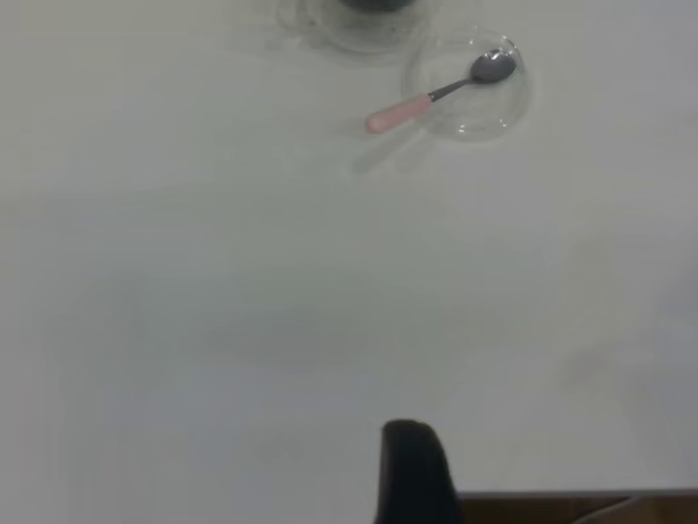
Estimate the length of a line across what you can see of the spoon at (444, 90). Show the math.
Actual size: about 11.9 cm
Endpoints: (367, 130), (512, 57)
Size in the image = sqrt((512 - 367)^2 + (130 - 57)^2) = 162 px
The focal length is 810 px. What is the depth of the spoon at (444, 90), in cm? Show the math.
Distance = focal length * actual size / size in the image = 810 * 11.9 / 162 = 59.5 cm
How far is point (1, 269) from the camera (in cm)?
52.2
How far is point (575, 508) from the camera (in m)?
1.208
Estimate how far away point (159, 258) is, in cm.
52.5
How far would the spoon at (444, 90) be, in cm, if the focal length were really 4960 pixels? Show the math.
Distance = focal length * actual size / size in the image = 4960 * 11.9 / 162 = 364.3 cm
